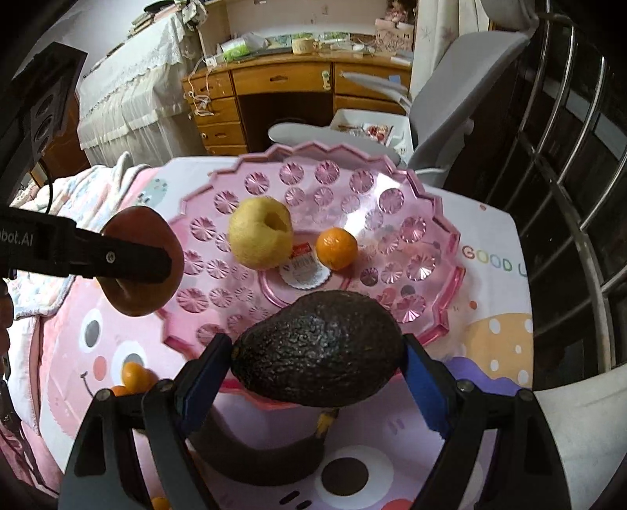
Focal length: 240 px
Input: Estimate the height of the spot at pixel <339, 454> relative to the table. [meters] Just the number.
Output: 0.000
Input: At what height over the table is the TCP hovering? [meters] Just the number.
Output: 0.086
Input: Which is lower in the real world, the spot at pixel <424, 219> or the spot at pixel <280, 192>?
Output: spot at pixel <280, 192>
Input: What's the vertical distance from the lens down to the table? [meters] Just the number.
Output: 0.215
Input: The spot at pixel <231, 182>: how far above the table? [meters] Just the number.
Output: 0.055
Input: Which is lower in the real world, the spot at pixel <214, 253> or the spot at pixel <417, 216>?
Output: spot at pixel <214, 253>
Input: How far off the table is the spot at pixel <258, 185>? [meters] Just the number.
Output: 0.042
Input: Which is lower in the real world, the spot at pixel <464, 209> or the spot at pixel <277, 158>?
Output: spot at pixel <464, 209>
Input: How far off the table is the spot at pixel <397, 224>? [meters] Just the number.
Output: 0.035
